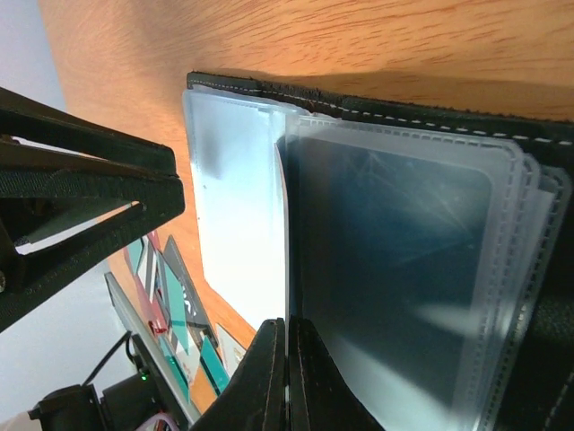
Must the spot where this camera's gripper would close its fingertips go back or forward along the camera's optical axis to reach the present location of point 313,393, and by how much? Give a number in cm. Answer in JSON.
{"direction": "back", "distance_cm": 3.7}

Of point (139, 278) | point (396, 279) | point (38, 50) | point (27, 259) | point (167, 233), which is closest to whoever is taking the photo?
point (396, 279)

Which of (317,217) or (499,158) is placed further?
(317,217)

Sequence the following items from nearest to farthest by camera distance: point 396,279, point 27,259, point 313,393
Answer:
point 313,393, point 396,279, point 27,259

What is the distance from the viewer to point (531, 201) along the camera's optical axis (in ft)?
0.190

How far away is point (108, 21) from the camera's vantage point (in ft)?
0.787

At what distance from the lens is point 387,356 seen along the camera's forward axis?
9.5 cm

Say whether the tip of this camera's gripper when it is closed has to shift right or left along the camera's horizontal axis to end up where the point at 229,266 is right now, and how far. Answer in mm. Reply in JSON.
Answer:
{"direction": "left", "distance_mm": 27}

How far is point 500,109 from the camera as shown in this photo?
0.062 meters

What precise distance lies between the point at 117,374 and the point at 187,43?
0.805 metres

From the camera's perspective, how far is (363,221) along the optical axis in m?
0.090

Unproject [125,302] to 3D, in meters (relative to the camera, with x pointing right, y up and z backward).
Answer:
(-0.268, -0.150, -0.591)

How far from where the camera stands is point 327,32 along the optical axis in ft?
0.292

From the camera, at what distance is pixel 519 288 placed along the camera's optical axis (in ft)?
0.207

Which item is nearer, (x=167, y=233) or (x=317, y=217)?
(x=317, y=217)

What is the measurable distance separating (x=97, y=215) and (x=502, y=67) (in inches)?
6.00

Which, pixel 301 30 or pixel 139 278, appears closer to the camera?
pixel 301 30

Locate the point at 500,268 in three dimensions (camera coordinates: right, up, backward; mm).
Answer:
(40, -10, -64)

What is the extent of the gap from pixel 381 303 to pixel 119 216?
97 mm

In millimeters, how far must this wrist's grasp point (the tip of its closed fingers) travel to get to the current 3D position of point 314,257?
27

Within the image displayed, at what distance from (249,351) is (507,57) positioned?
73 mm

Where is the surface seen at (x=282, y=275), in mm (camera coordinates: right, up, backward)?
(-1, -22, -127)

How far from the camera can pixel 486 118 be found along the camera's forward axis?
6.3 centimetres

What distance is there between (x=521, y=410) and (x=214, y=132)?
0.422 feet

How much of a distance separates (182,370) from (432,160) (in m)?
0.351

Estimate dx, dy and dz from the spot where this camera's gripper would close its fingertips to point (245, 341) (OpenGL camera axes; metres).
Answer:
(-0.022, -0.036, -0.096)

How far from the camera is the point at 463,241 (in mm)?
69
